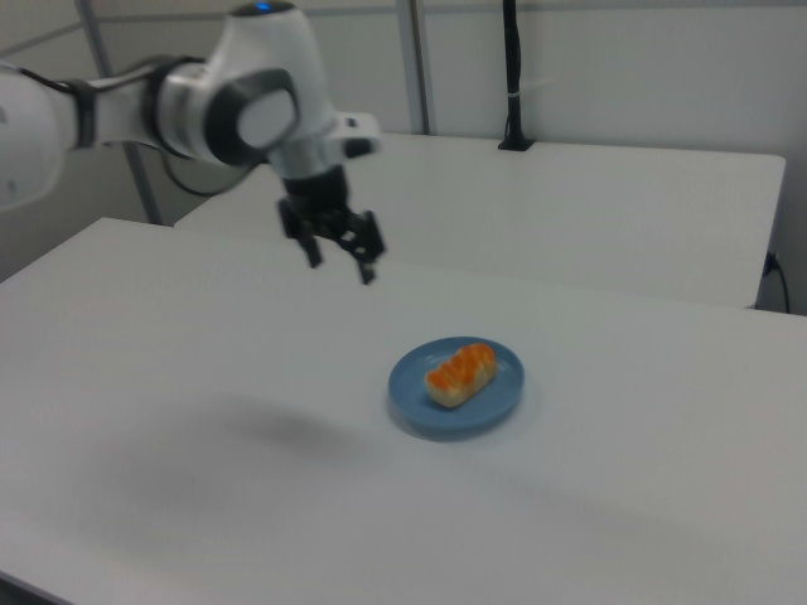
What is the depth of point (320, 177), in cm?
87.1
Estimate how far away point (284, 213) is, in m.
0.967
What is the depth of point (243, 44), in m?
0.746
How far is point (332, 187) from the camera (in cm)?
88.0
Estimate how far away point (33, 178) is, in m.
0.591
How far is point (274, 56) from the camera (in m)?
0.761
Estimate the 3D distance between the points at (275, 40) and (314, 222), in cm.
24.1
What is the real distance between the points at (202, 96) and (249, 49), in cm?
6.8
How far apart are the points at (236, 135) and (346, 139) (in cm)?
14.7
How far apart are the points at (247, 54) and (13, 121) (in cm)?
25.0
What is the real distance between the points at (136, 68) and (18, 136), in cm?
25.5
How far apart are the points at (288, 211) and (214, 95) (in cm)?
25.7
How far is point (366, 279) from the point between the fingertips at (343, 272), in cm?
5.0
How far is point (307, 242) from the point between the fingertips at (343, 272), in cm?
6.1
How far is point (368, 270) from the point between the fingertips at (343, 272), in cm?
6.1
